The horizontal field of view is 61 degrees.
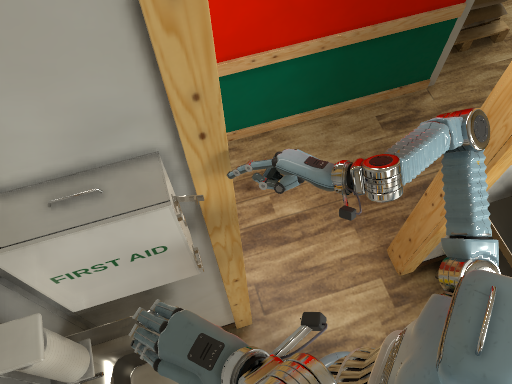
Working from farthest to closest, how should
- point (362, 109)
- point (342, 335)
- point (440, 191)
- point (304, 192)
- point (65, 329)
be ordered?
point (362, 109), point (304, 192), point (342, 335), point (440, 191), point (65, 329)

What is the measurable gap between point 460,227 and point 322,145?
2.105 metres

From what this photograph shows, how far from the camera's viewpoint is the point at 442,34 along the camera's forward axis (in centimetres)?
276.8

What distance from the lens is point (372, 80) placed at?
295.4 centimetres

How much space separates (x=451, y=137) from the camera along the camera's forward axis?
0.873 m

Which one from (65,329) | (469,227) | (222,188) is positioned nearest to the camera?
(469,227)

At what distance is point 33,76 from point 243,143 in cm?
238.7

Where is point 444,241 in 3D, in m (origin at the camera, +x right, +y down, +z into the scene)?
(0.414, 0.109, 0.961)

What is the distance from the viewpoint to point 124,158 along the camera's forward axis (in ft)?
2.868

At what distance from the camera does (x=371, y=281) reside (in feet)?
8.305

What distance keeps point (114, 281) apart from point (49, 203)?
1.003ft

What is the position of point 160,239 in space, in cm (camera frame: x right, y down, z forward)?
(-20.4, 10.1, 93.3)

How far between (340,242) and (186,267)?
168.7cm

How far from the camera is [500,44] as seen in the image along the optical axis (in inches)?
134.09

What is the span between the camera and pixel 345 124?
307.2 centimetres

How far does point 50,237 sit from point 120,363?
889 millimetres

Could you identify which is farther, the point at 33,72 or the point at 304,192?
the point at 304,192

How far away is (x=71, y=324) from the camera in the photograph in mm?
1521

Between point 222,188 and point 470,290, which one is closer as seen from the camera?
point 470,290

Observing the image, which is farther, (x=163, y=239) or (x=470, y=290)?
(x=163, y=239)

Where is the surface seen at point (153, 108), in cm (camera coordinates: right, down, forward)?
(-18.2, -14.8, 77.9)

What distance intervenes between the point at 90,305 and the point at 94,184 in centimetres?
43.6

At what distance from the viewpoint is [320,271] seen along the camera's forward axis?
2567 mm
